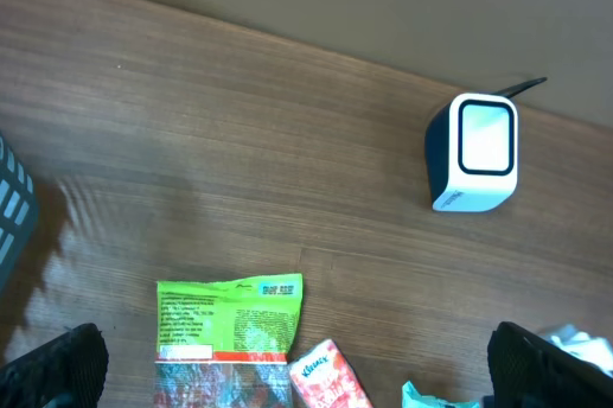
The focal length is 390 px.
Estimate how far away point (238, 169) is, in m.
0.446
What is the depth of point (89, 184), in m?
0.408
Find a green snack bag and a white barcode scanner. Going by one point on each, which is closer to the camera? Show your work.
Green snack bag: at (229, 320), depth ≈ 36.3 cm
White barcode scanner: at (471, 134), depth ≈ 42.8 cm
Compare the depths: 36.3 < 42.8
Answer: green snack bag
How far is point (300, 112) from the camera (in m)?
0.489
